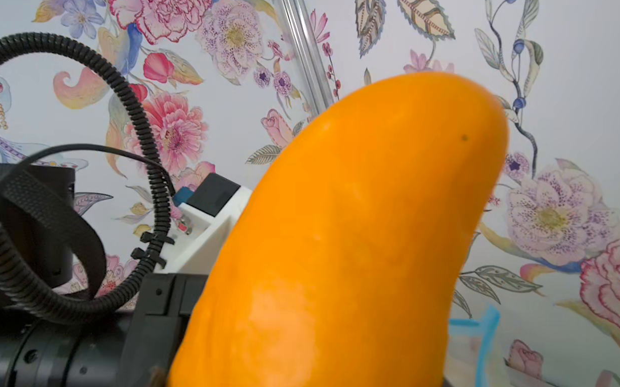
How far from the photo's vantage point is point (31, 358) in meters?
0.15

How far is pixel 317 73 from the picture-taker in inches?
25.81

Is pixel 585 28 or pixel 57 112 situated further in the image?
pixel 57 112

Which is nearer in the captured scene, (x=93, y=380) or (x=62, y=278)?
(x=93, y=380)

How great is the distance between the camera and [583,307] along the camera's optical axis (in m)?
0.41

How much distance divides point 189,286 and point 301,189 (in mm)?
97

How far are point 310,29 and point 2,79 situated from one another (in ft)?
1.59

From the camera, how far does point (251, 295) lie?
0.07m

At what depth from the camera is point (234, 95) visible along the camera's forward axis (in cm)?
60.1

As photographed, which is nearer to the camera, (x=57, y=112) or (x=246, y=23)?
(x=57, y=112)

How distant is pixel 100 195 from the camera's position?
1.639 feet

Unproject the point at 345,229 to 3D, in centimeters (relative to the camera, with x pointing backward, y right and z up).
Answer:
(-7.2, 0.7, -0.7)

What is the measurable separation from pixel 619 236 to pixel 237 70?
0.57 m

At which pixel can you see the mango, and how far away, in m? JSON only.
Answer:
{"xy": [331, 284], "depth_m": 0.068}

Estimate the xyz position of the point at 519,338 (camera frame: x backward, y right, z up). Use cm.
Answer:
(-49.7, 30.4, -19.7)

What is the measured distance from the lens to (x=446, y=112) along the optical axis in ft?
0.26

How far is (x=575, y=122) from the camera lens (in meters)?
0.35

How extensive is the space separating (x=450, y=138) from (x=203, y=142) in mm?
548
